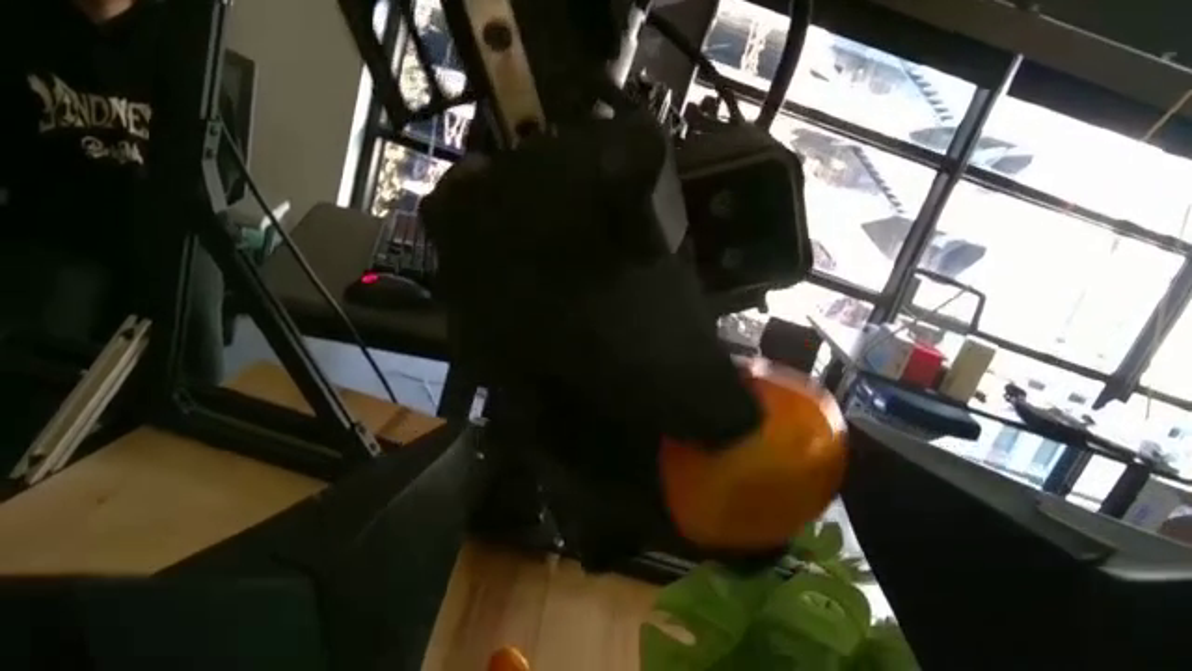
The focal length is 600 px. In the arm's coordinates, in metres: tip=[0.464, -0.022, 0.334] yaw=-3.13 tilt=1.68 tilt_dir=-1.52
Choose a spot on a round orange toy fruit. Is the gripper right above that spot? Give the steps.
Round orange toy fruit: pixel (747, 491)
Going straight down, the gripper lands at: (665, 440)
Offset right in the image ≈ 0.012 m
Offset up in the image ≈ -0.015 m
Image right, in the arm's axes = (cos(yaw), sin(yaw)) = (cos(-3.13), sin(-3.13)) = (-1.000, -0.012)
Image up, in the arm's axes = (-sin(yaw), cos(yaw)) = (0.012, -1.000)
Move = offset right × image right + offset up × image up = 0.012 × (-1.000, -0.012) + (-0.015) × (0.012, -1.000) = (-0.012, 0.015) m
New position = tip + move = (0.464, -0.022) + (-0.012, 0.015) = (0.452, -0.007) m
Distance to move = √((-0.012)² + 0.015²) = 0.019 m
Lined up (within 0.02 m)? 0.019 < 0.02, so yes
